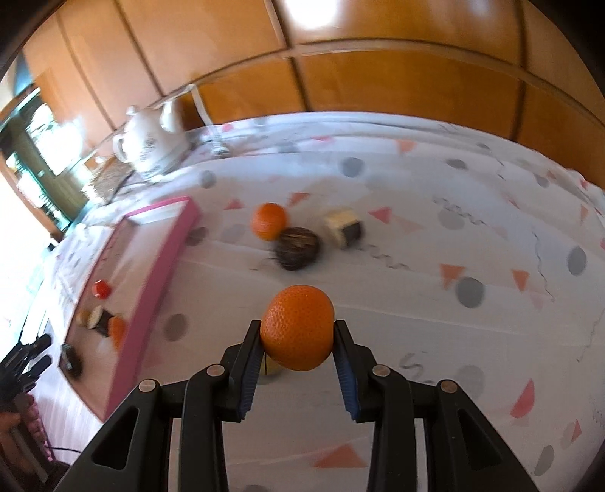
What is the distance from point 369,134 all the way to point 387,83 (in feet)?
0.343

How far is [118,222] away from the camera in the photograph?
0.324 meters

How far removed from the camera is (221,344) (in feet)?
0.620

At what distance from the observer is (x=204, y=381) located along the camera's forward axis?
0.065 metres

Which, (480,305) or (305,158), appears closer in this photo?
(480,305)

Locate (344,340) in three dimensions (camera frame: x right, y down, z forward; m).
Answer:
(0.019, 0.031, 0.091)

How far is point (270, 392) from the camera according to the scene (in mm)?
158

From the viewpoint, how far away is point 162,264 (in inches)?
9.22

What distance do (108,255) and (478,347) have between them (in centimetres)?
50.7

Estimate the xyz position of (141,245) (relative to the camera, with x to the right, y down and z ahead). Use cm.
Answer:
(-24.5, -2.9, 30.5)

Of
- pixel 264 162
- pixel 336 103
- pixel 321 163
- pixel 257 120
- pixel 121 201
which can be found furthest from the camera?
pixel 121 201

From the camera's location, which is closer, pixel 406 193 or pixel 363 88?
pixel 406 193

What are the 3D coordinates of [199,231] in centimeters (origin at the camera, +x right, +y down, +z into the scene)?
(-12.6, -4.1, 28.1)

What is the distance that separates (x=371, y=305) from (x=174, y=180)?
1.253 ft

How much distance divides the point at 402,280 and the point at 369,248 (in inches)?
1.80

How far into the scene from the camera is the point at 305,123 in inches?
14.18

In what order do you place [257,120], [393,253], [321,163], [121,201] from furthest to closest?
[121,201], [257,120], [321,163], [393,253]

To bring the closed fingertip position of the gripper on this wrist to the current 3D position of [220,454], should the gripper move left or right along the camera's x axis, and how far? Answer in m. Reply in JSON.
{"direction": "left", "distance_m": 0.020}

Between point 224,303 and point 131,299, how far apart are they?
15.1 cm

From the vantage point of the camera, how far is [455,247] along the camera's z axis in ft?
0.621

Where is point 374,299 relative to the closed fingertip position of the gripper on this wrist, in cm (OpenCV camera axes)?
(6.3, -0.7, 5.5)

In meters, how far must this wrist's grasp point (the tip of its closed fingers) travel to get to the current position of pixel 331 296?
0.071

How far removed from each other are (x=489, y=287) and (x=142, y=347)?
349 mm

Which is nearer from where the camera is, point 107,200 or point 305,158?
point 305,158

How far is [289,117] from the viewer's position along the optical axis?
37.3 centimetres

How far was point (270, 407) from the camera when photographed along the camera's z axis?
15.1 cm

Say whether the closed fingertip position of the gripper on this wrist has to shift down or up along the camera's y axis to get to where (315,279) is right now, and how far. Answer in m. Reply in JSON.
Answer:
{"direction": "up", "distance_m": 0.022}
